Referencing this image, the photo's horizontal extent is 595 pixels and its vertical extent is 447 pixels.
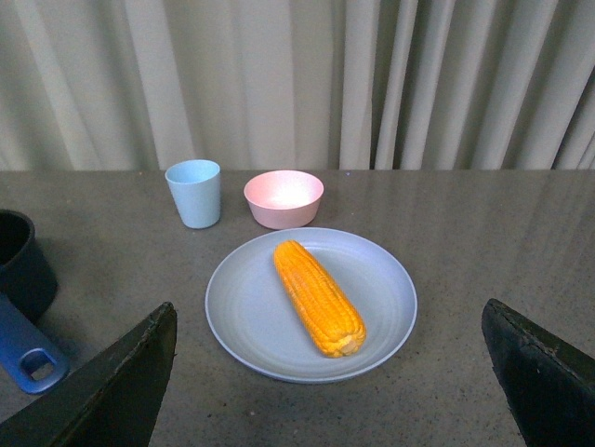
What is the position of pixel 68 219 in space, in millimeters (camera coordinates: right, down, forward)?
(-367, -14, 588)

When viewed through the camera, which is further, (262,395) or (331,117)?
(331,117)

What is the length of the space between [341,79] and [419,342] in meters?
0.465

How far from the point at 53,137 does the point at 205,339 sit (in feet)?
1.944

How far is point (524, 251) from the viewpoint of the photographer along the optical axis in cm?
51.0

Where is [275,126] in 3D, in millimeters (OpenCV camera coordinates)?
(-40, -186, 677)

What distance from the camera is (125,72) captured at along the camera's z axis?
654 millimetres

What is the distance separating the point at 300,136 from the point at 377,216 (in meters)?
0.220

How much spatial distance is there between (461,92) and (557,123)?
0.186 meters

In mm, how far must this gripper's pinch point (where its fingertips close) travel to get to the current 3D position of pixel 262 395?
269

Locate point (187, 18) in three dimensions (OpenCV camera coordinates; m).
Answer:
(-0.179, -0.339, 0.594)

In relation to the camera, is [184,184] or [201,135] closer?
[184,184]

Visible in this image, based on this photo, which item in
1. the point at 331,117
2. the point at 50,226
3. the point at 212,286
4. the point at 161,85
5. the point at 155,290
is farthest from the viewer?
the point at 331,117

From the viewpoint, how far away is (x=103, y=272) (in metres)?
0.478

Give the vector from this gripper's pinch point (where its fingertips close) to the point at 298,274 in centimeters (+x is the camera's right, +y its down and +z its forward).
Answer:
(-0.7, 2.8, 30.1)

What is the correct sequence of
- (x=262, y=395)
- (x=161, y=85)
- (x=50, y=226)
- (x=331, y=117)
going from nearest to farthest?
(x=262, y=395) → (x=50, y=226) → (x=161, y=85) → (x=331, y=117)

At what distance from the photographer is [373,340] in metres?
0.373

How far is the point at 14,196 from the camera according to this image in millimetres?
652

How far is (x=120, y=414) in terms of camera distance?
0.073 metres

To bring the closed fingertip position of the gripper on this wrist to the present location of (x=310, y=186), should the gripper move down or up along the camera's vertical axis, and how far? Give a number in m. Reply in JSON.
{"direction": "up", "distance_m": 0.088}

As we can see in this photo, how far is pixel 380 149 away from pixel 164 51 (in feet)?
1.357

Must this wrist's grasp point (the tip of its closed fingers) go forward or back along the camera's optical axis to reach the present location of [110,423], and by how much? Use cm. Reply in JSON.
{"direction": "back", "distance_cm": 3.1}

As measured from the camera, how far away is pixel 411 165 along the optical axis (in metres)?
0.722

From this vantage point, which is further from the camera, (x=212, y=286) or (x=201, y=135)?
(x=201, y=135)

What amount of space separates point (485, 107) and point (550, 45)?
0.130m

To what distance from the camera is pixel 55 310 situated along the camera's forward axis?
422 mm

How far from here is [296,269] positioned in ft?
1.342
